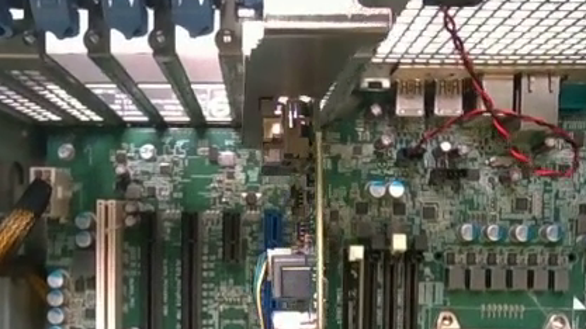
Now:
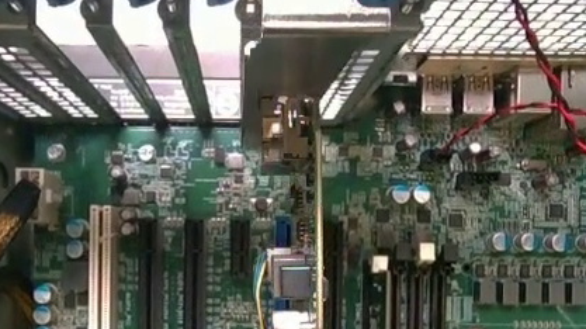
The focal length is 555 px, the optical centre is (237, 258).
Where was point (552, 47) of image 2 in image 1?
[512, 56]
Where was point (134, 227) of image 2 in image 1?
[136, 219]
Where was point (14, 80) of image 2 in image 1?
[28, 94]
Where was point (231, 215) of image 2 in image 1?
[224, 208]
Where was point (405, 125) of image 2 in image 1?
[383, 125]
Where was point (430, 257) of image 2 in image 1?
[402, 247]
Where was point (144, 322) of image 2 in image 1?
[145, 304]
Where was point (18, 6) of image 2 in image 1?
[32, 38]
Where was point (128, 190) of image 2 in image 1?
[131, 185]
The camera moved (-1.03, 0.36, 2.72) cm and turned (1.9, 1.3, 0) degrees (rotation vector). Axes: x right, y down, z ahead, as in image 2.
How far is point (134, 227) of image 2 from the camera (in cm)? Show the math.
Same point in image 1: (136, 219)
Lens distortion: small
Corrected for the turn = (136, 219) rotated by (-1.9, -1.3, 0) degrees = (123, 237)
Shift in x = 123 - 134 = -11 px
Pixels from centre = 123 - 237 = -114 px
Depth = (focal length * move right - pixels from centre * move ahead) / shift = (555 * (-1.03) - (-114) * 2.72) / (-11) = (-571.65 - (-310.08)) / (-11) = -261.57 / (-11) = 23.8 cm
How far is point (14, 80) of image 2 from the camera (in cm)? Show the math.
Same point in image 1: (28, 94)
Lens distortion: small
Corrected for the turn = (28, 94) rotated by (-1.9, -1.3, 0) degrees = (16, 112)
Shift in y = 112 - 80 = 32 px
Pixels from centre = 112 - 258 = -146 px
Depth = (focal length * move down - pixels from centre * move ahead) / shift = (555 * 0.36 - (-146) * 2.72) / 32 = (199.8 - (-397.12)) / 32 = 596.92 / 32 = 18.7 cm
